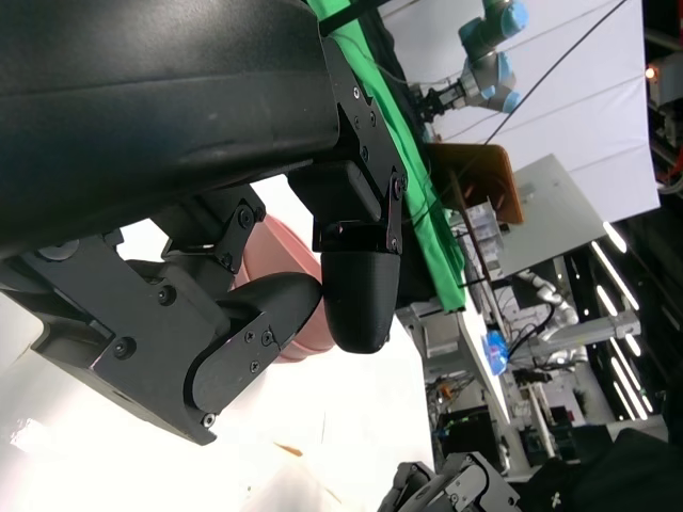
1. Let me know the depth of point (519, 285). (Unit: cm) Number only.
297.0
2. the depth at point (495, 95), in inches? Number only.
60.4
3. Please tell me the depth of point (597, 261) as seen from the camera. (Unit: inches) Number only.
159.5
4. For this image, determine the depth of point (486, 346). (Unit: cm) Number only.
153.7
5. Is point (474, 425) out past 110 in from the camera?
no
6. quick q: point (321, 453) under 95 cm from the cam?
yes
